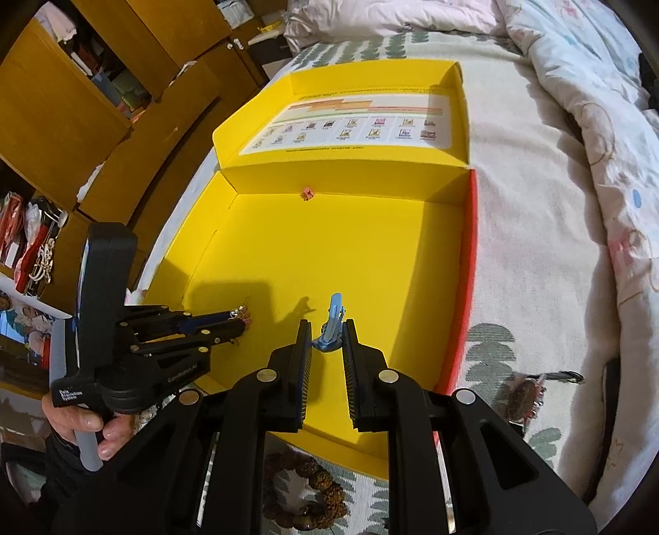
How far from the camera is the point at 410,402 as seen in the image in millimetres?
62

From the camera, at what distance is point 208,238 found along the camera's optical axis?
336 mm

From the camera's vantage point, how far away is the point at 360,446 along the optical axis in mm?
163

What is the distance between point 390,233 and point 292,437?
0.662ft

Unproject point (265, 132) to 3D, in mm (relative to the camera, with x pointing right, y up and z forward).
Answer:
(-93, 204, 350)

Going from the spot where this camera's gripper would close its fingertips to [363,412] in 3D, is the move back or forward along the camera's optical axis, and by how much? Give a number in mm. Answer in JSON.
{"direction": "back", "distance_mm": 66}

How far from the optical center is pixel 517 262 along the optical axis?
191 millimetres

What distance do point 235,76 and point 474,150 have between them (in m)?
1.50

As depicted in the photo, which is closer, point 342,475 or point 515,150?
point 342,475

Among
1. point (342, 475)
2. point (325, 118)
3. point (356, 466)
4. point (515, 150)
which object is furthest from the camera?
point (325, 118)

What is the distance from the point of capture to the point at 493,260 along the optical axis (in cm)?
20.1

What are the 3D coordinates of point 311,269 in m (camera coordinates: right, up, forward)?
(-0.014, -0.005, 0.256)

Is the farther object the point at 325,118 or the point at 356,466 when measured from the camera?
the point at 325,118

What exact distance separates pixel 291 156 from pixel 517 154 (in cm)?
28.2

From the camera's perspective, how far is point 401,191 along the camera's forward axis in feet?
0.83

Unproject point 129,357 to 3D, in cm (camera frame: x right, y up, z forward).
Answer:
(-12.0, -5.7, 11.4)

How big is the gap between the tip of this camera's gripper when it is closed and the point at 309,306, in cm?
10.8

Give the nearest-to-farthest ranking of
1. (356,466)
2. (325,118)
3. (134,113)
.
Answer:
(356,466), (325,118), (134,113)

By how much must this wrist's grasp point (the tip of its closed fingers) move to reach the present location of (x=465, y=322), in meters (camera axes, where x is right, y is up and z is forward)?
(0.086, 0.000, 0.010)

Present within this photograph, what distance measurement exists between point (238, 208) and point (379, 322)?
0.26 meters

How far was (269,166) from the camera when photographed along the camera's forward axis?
29.5 centimetres

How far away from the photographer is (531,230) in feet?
0.64

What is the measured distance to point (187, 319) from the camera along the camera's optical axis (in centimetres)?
19.9

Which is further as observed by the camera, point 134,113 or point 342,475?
point 134,113

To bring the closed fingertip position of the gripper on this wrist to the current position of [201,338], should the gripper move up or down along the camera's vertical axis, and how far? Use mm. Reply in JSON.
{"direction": "down", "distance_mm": 19}

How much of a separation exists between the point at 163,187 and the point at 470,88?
3.542 feet

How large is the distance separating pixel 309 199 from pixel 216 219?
0.470 feet
